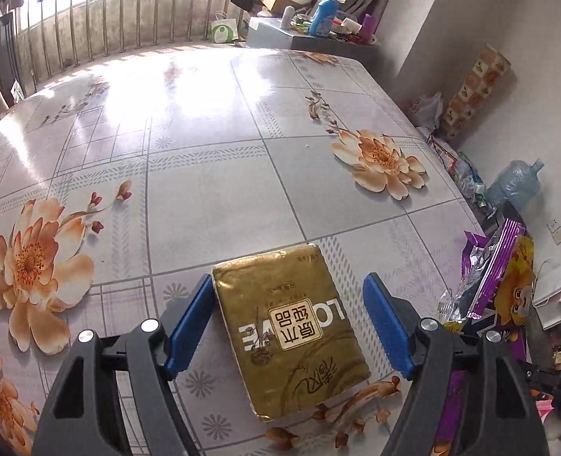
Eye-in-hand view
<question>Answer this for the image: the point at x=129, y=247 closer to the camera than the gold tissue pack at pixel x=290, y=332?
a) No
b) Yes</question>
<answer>a</answer>
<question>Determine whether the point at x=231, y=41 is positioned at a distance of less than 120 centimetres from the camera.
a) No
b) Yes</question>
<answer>a</answer>
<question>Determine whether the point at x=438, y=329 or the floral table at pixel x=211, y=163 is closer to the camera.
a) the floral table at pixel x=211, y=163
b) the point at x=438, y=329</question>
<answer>b</answer>
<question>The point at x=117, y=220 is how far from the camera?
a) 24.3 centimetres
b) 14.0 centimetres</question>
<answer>b</answer>
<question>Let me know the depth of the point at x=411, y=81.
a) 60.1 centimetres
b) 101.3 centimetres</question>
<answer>b</answer>
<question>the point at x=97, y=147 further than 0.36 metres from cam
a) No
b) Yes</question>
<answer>a</answer>
